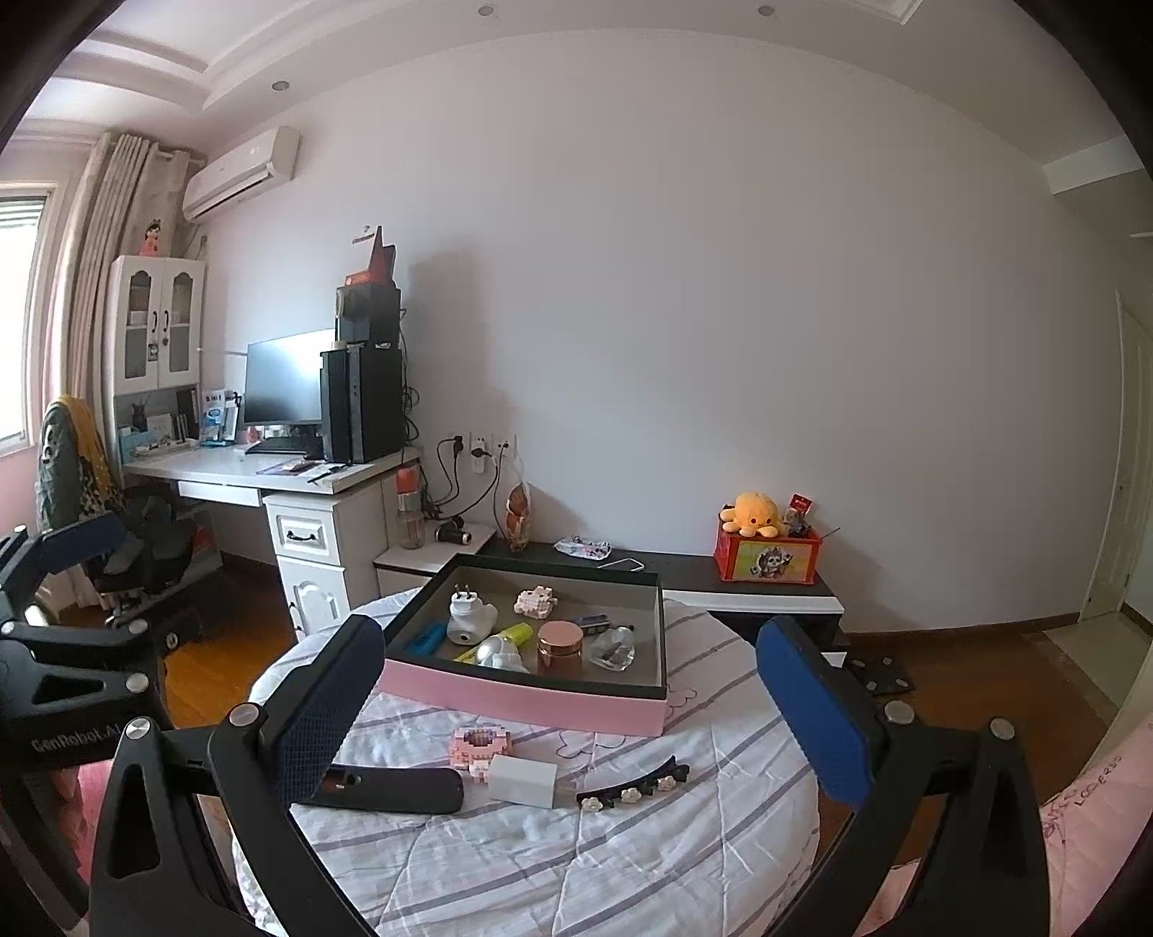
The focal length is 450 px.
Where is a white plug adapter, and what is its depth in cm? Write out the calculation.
Pixel: (469, 617)
Endpoints: (450, 616), (496, 622)
Size in pixels = √((496 - 450)² + (622 - 616)²) = 46 px
Real size ≈ 5.2 cm
Depth = focal length × real size / size in pixels = 450 × 5.2 / 46 = 50.9 cm
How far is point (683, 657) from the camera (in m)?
0.46
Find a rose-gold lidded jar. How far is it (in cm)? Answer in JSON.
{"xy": [561, 642], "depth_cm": 40.8}
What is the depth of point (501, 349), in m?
1.46
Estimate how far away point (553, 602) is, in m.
0.56
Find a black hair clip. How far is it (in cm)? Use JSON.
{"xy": [637, 788], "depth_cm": 28.2}
